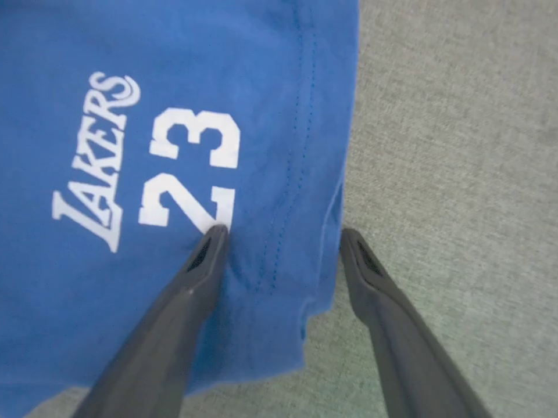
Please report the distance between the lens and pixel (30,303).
3.7 inches
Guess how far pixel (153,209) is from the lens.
3.8 inches
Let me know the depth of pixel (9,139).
3.7 inches
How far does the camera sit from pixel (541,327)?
3.9 inches
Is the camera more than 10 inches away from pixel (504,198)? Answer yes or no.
no
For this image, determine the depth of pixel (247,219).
3.8 inches
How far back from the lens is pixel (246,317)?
3.7 inches
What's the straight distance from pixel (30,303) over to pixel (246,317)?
2.9 inches
